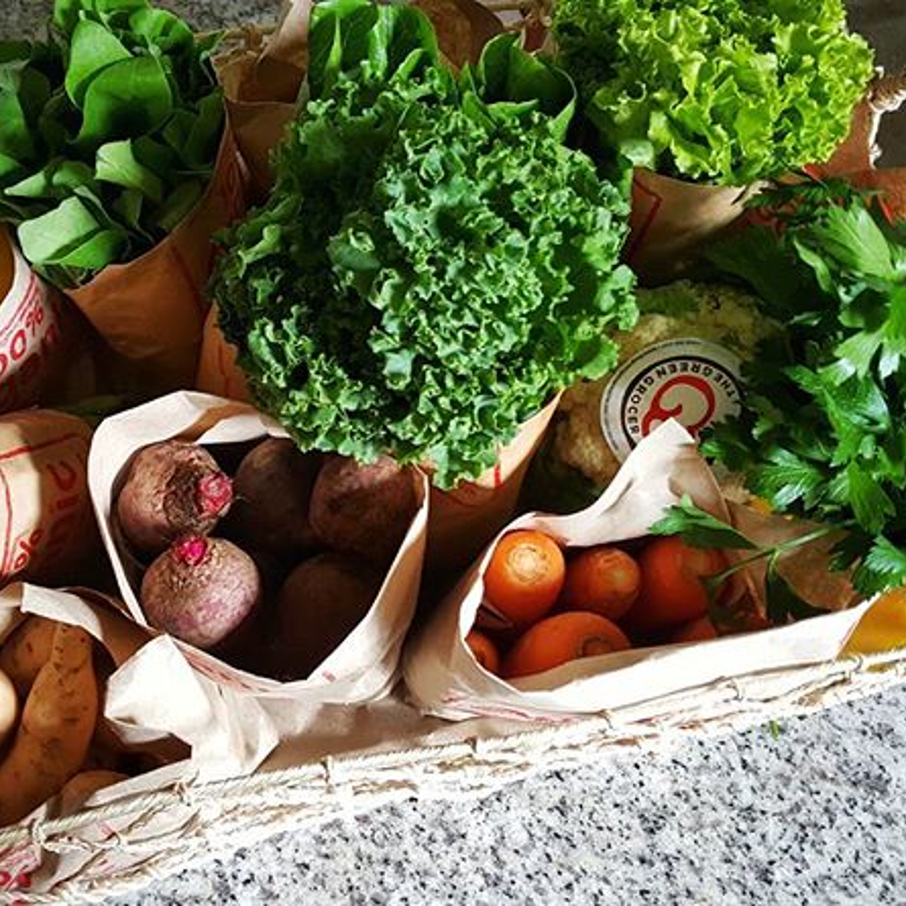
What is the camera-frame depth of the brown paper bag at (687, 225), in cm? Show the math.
Edge pixels: (631, 185), (760, 185)
True size across the line of sight ≈ 9.4 cm
Apparent size = 760 - 631 = 129 px
Focal length ≈ 1200 px
Depth = focal length * true size / apparent size = 1200 * 9.4 / 129 = 87.4 cm
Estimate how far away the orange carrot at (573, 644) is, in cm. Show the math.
Edge pixels: (501, 673), (627, 637)
True size across the line of sight ≈ 8.7 cm
Apparent size = sqrt((627 - 501)^2 + (673 - 637)^2) = 131 px
Depth = focal length * true size / apparent size = 1200 * 8.7 / 131 = 79.7 cm
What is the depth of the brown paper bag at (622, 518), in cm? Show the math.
Edge pixels: (414, 705), (865, 602)
True size across the line of sight ≈ 29.5 cm
Apparent size = sqrt((865 - 414)^2 + (705 - 602)^2) = 463 px
Depth = focal length * true size / apparent size = 1200 * 29.5 / 463 = 76.5 cm
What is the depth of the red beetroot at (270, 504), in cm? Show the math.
Edge pixels: (275, 437), (275, 555)
True size across the line of sight ≈ 8.4 cm
Apparent size = 555 - 437 = 118 px
Depth = focal length * true size / apparent size = 1200 * 8.4 / 118 = 85.4 cm
